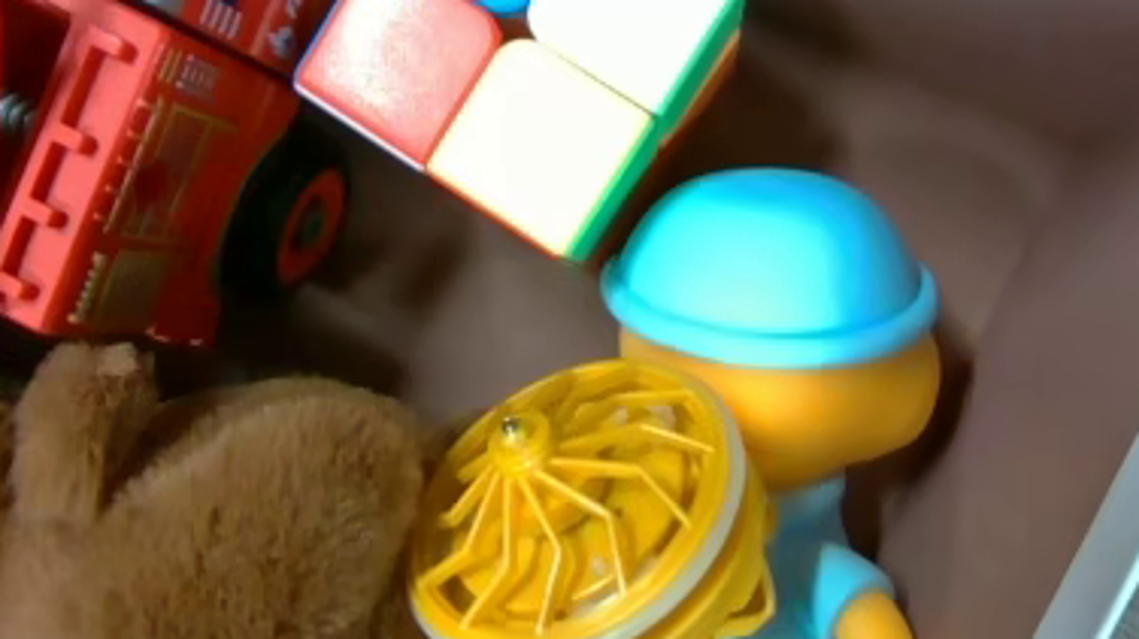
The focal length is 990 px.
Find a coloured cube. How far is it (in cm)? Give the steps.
Pixel: (543, 155)
Edge pixels: (467, 98), (623, 197)
Apparent size = √((623 − 467)² + (197 − 98)²) = 185 px
Physical size ≈ 2.7 cm
Distance from the camera = focal length × physical size ÷ apparent size = 990 × 2.7 ÷ 185 = 14.4 cm
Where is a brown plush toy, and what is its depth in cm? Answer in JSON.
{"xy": [98, 546], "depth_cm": 13.4}
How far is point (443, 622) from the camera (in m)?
0.136
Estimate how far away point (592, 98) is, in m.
0.144
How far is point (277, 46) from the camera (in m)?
0.152
